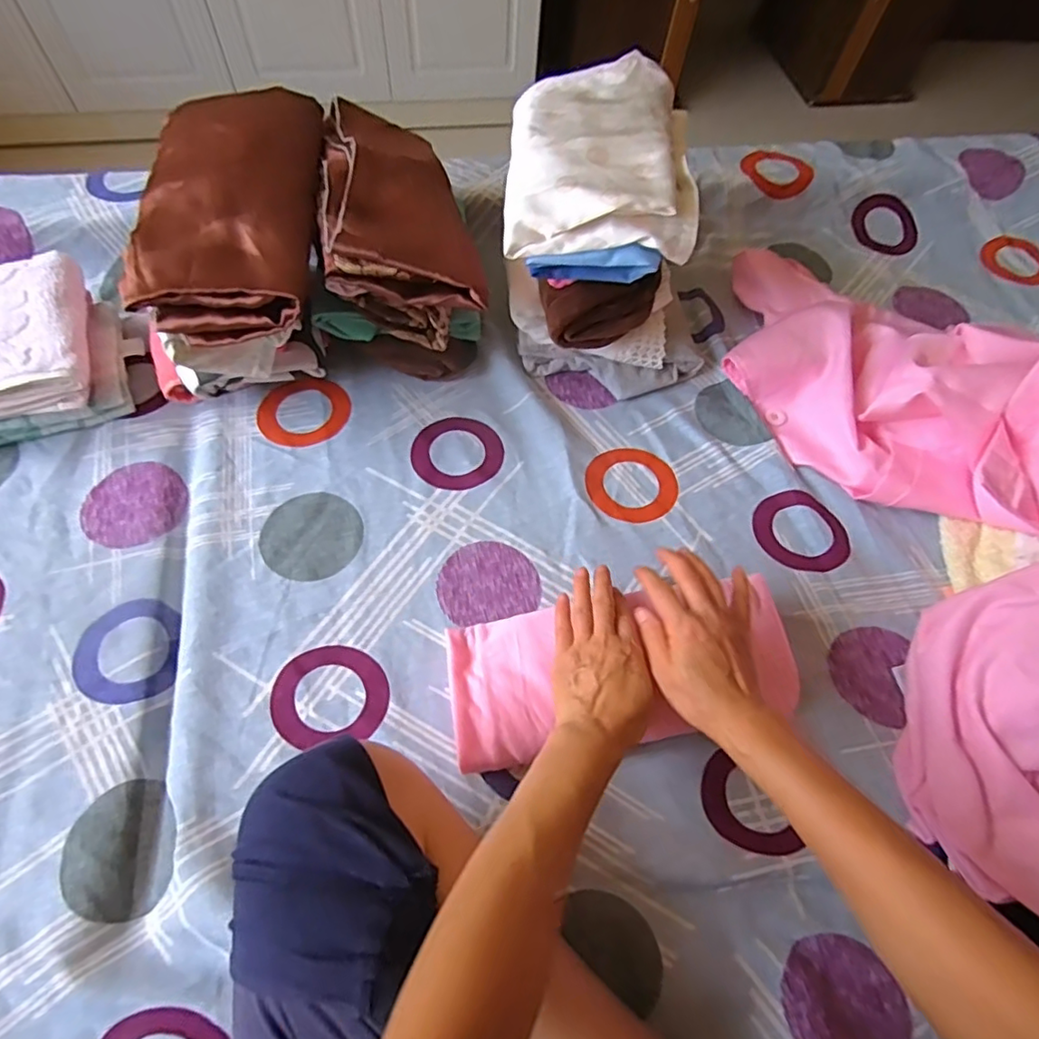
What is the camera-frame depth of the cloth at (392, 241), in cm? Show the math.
Opposite edges: (338, 97), (431, 350)
Real size across the view ≈ 27.7 cm
Size in pixels = √((431 − 338)² + (350 − 97)²) = 270 px
Focal length ≈ 590 px
Distance = focal length × real size / size in pixels = 590 × 27.7 / 270 = 60.5 cm
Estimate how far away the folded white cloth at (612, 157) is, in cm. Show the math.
Opposite edges: (602, 63), (602, 248)
Real size across the view ≈ 17.6 cm
Size in pixels = 248 − 63 = 185 px
Distance = focal length × real size / size in pixels = 590 × 17.6 / 185 = 56.1 cm
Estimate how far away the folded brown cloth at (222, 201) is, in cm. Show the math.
Opposite edges: (222, 95), (222, 342)
Real size across the view ≈ 22.8 cm
Size in pixels = 342 − 95 = 247 px
Distance = focal length × real size / size in pixels = 590 × 22.8 / 247 = 54.5 cm
